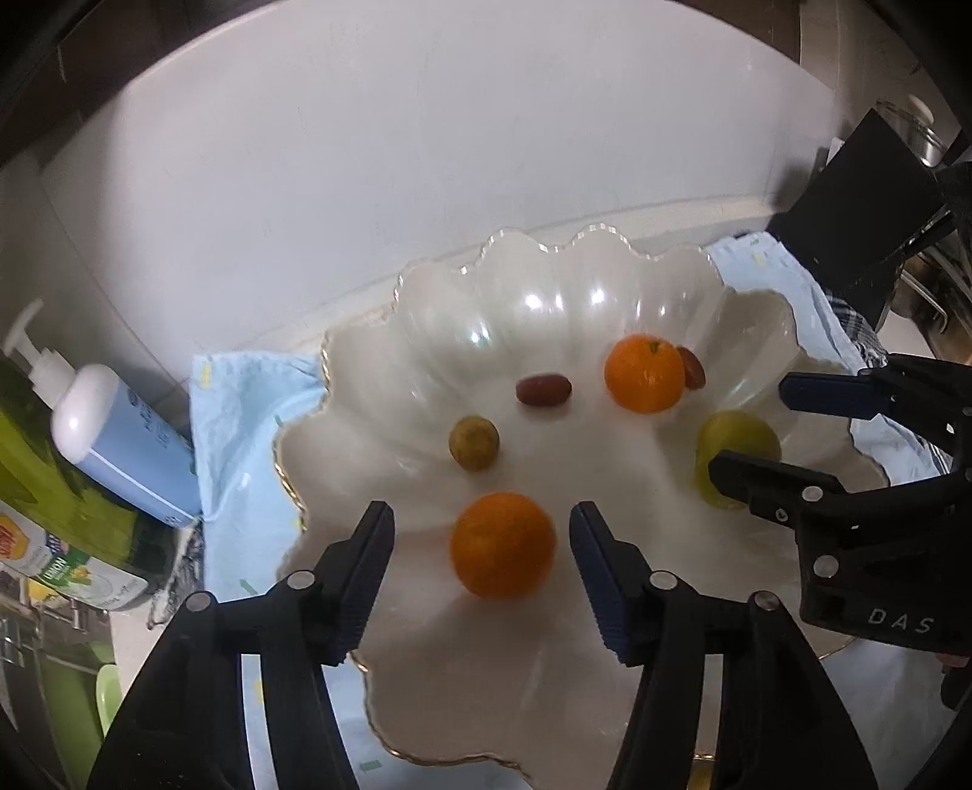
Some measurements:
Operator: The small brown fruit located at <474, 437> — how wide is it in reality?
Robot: 0.025 m
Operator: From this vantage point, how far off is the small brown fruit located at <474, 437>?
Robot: 0.184 m
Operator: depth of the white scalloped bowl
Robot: 0.117 m
